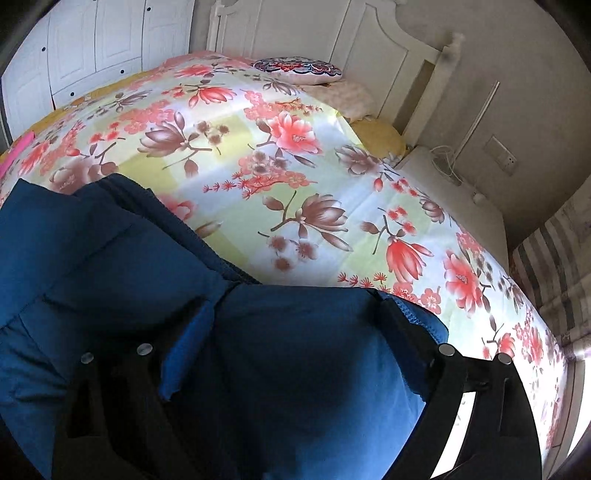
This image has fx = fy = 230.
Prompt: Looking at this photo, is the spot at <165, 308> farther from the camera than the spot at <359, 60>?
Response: No.

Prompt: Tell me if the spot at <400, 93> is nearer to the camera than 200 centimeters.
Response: Yes.

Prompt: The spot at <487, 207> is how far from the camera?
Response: Approx. 66.6 centimeters.

